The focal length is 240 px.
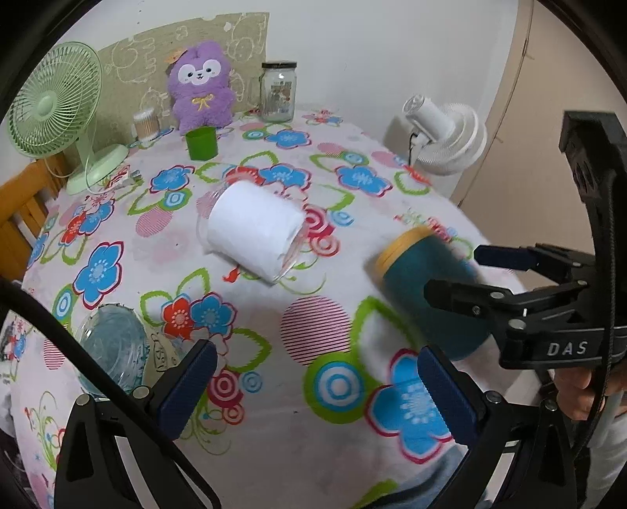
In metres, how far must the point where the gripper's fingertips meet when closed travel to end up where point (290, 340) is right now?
0.058

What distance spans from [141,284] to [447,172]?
0.803m

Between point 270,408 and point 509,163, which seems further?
point 509,163

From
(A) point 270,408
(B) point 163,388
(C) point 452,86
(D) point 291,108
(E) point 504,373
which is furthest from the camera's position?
(C) point 452,86

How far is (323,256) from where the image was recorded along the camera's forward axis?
0.766 ft

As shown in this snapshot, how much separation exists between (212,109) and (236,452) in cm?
54.9

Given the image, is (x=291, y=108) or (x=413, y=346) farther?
(x=291, y=108)

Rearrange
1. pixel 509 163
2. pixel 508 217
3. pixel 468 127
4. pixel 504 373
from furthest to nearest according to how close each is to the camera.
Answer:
pixel 508 217 → pixel 509 163 → pixel 468 127 → pixel 504 373

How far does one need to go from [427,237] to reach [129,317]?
8.65 inches

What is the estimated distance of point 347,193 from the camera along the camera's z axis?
30.0 centimetres

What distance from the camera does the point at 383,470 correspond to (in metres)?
0.125

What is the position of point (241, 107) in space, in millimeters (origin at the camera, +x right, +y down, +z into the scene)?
(-189, -424, 490)

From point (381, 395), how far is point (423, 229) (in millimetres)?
140

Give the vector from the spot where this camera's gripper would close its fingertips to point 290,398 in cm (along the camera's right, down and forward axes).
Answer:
(-1.7, 5.6, 2.4)

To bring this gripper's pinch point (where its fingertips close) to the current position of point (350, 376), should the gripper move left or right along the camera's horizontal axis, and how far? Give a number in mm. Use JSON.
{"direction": "right", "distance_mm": 27}

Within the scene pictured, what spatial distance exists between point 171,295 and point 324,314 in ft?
0.460

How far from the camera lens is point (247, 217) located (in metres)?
0.171

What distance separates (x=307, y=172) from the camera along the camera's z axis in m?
0.323

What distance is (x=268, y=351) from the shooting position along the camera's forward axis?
6.87 inches

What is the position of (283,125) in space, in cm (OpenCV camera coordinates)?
(-6.7, -30.7, 43.5)

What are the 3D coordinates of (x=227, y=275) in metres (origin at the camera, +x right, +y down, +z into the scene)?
(-0.080, 0.003, 0.210)

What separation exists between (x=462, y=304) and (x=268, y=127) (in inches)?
18.90

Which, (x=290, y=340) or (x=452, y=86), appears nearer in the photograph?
(x=290, y=340)

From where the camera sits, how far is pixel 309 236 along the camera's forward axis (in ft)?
0.810

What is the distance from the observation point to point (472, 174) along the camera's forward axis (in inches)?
39.69

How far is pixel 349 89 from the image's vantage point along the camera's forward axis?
56.6 cm

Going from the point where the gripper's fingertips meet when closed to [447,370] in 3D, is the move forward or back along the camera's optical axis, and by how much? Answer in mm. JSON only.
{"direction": "back", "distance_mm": 48}
